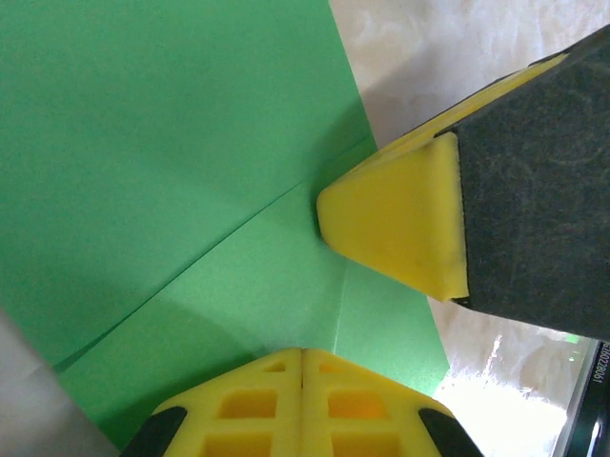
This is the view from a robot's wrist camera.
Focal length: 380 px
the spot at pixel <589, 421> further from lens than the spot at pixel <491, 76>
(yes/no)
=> Yes.
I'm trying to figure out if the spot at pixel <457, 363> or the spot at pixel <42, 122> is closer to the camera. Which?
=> The spot at pixel <42, 122>.
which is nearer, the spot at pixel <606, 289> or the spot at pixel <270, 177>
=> The spot at pixel <606, 289>.
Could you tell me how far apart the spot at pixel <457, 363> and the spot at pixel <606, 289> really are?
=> Approximately 0.095 m.
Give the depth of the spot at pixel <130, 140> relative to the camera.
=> Approximately 0.071 m.
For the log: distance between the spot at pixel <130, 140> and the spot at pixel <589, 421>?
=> Approximately 0.351 m.
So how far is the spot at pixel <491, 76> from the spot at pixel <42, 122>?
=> Approximately 0.174 m.
